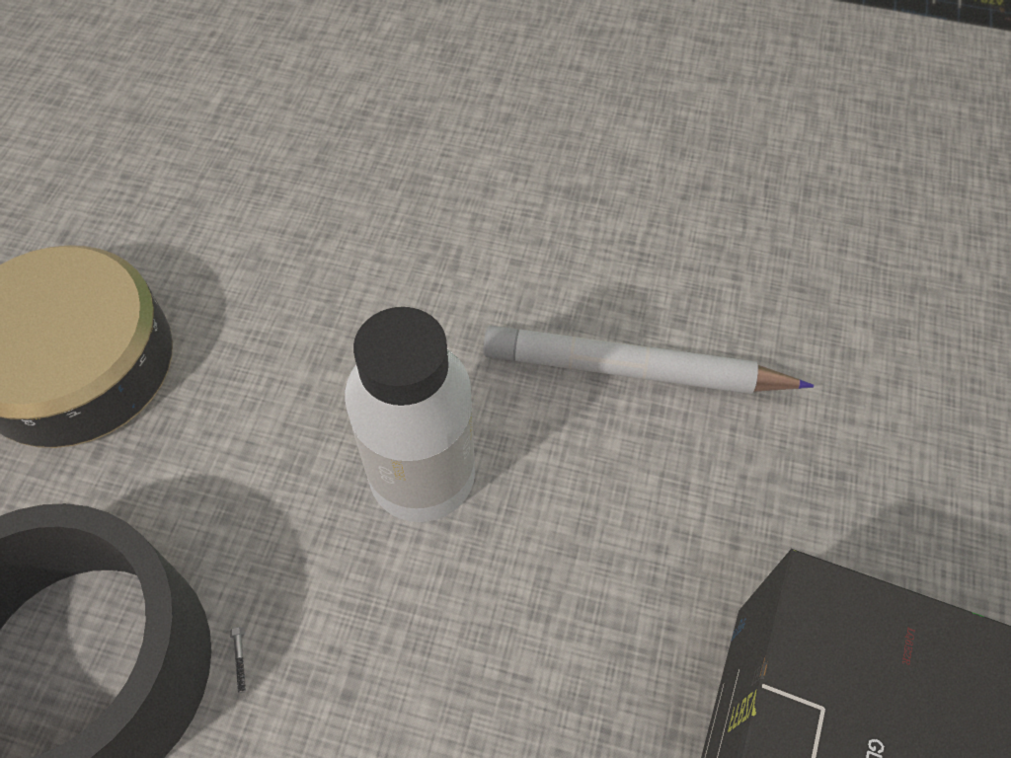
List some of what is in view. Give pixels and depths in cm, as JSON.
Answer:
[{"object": "can", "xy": [76, 345], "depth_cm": 36.5}, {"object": "bolt", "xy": [239, 657], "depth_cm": 33.5}]

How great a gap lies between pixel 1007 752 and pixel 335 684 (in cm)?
21.9

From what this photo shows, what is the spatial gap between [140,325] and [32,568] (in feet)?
0.335

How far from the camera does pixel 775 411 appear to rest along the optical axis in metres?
0.393

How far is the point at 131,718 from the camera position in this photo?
0.926 ft

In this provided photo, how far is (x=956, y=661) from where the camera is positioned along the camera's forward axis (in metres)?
0.269

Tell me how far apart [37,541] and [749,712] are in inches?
9.75

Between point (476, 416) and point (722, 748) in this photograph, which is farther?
point (476, 416)

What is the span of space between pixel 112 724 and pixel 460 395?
15.0cm

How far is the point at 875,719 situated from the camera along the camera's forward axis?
0.855 feet

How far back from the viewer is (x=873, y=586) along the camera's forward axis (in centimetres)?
28.0

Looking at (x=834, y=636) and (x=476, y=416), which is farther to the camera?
(x=476, y=416)

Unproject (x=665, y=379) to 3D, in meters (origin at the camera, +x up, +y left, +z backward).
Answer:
(0.000, -0.069, -0.392)

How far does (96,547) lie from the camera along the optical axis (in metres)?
0.329

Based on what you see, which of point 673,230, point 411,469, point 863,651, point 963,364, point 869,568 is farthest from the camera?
point 673,230

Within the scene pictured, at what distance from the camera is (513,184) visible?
17.95 inches

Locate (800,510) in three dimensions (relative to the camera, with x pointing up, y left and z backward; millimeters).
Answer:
(-54, -120, -370)

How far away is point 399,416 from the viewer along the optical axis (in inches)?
11.74
